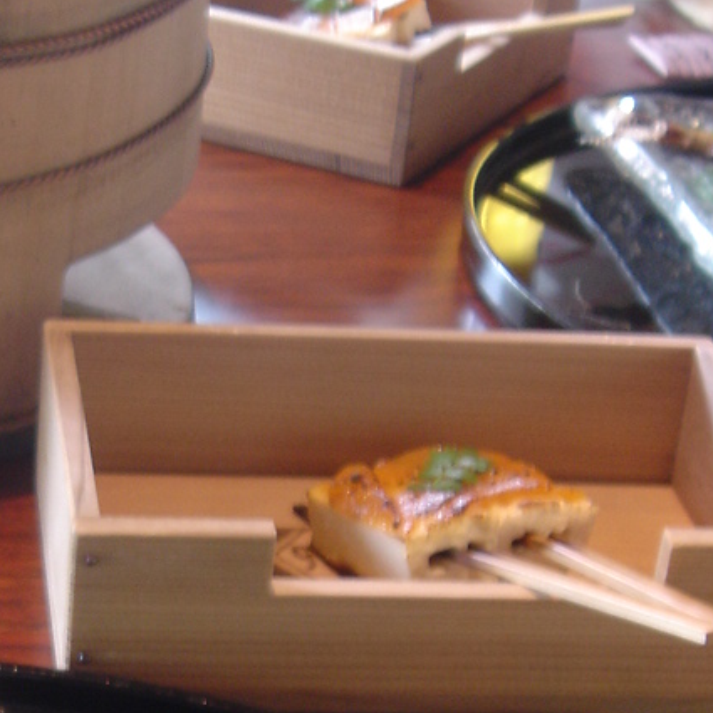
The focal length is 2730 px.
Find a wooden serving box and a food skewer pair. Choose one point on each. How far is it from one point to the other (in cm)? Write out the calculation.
Wooden serving box: at (381, 79), depth ≈ 92.2 cm
Food skewer pair: at (499, 537), depth ≈ 68.8 cm
Gap across the image ≈ 16.8 cm
Depth gap = 92.2 - 68.8 = 23.4 cm
Straight-line distance = √(gap across the image² + depth gap²) = √(16.8² + 23.4²) = 28.8 cm
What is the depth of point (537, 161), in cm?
94.2
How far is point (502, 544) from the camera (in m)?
0.691
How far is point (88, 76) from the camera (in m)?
0.723
